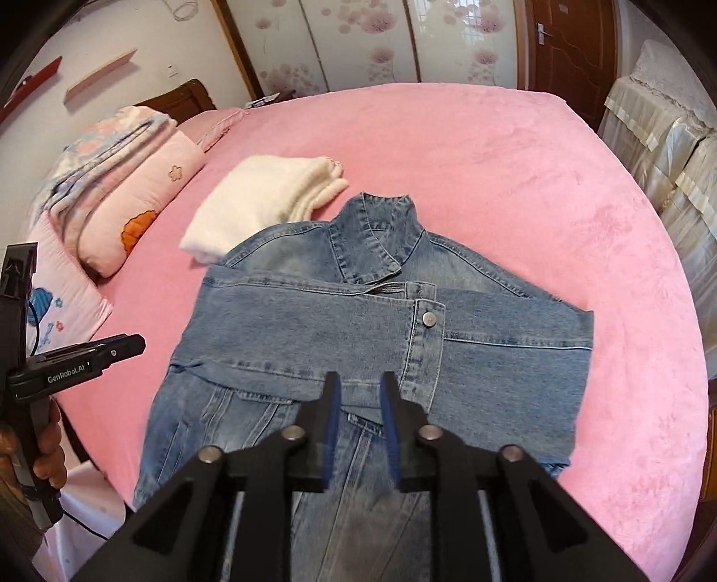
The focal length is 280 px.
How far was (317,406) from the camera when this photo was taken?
0.316 ft

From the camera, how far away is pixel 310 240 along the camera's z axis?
0.43 meters

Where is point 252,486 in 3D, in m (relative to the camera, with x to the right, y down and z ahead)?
(-0.028, 0.046, 0.056)

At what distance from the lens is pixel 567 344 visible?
0.867ft

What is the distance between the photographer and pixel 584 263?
335 mm

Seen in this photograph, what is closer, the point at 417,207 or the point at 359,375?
the point at 359,375

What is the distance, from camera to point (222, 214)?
501 mm

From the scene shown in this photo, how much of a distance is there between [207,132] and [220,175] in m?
0.55

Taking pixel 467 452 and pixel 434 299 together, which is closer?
pixel 467 452

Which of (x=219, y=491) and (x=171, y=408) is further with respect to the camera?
(x=171, y=408)

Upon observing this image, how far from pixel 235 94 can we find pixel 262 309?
2281 millimetres

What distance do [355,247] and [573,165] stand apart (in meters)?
0.61

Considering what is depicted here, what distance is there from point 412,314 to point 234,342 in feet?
0.85

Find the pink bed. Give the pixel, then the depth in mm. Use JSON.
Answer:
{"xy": [516, 170], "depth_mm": 483}

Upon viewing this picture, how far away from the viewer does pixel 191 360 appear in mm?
377

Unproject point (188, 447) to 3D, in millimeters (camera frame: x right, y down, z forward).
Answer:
(-240, 197, 294)

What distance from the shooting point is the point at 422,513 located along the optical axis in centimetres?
22.5

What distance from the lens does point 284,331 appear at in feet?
1.16
